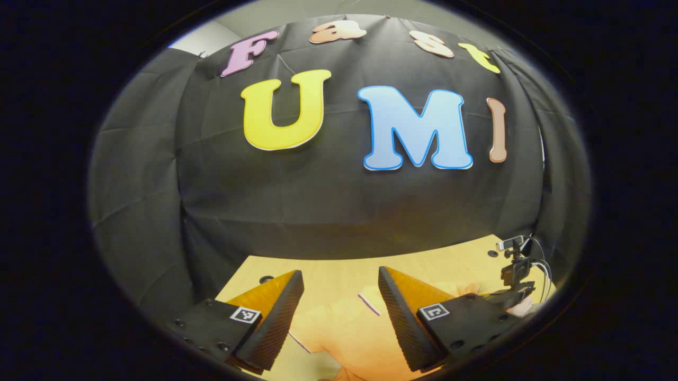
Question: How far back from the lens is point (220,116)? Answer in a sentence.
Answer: The depth of point (220,116) is 53.2cm.

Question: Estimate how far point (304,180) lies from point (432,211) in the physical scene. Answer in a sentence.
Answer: The Euclidean distance from point (432,211) to point (304,180) measures 49.6cm.

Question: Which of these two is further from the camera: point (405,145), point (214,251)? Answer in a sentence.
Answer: Given point (405,145) and point (214,251), the farther one from the lens is point (214,251).

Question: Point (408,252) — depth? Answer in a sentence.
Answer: The depth of point (408,252) is 62.5cm.

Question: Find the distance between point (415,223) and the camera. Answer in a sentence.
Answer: Measured from the camera, point (415,223) is 58.9cm away.

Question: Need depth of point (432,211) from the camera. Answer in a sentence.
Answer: Point (432,211) has a depth from the camera of 58.2cm.

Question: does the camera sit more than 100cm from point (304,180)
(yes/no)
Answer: No

